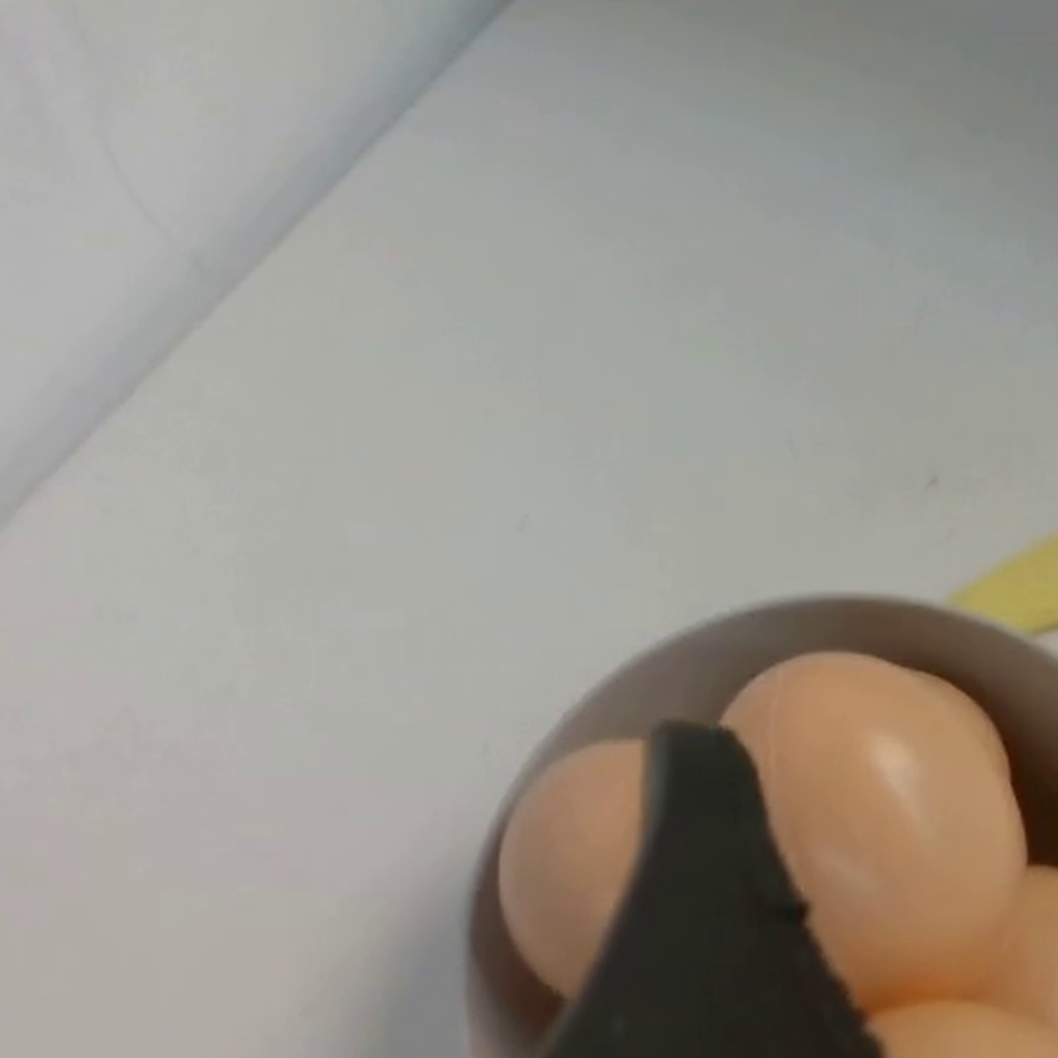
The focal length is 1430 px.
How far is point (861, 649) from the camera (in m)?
0.246
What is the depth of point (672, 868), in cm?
8.7
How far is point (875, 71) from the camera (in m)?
0.392
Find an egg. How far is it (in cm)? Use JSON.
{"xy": [889, 802], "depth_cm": 18.4}
